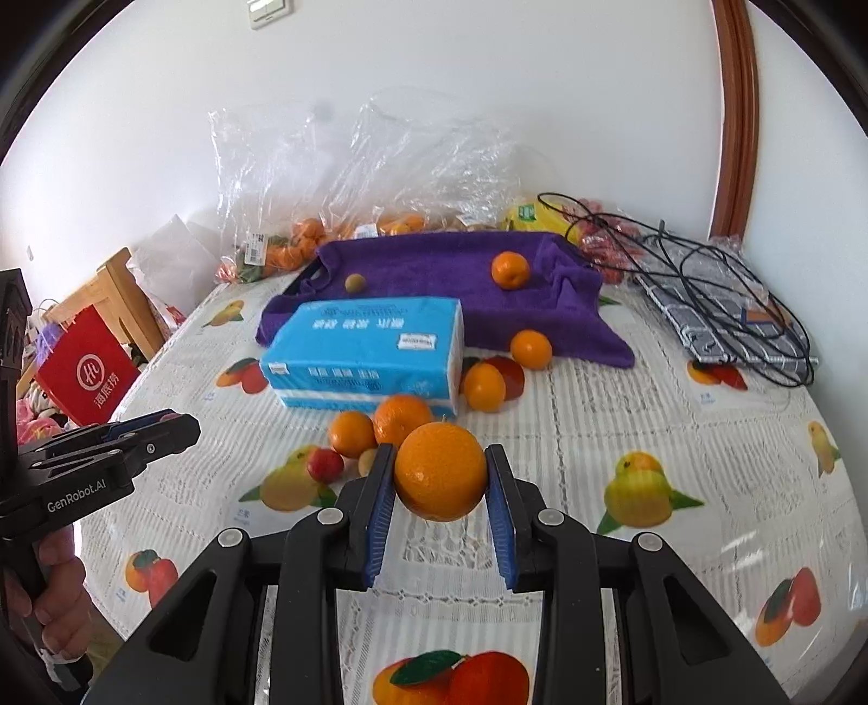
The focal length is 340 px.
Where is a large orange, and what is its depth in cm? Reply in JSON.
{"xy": [441, 478], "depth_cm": 9.3}
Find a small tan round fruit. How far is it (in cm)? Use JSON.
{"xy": [353, 284], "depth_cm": 39.2}
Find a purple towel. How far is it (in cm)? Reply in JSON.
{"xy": [574, 331], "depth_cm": 27.6}
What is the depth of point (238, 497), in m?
0.207
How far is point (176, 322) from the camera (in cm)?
60.5
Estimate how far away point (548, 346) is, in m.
0.268
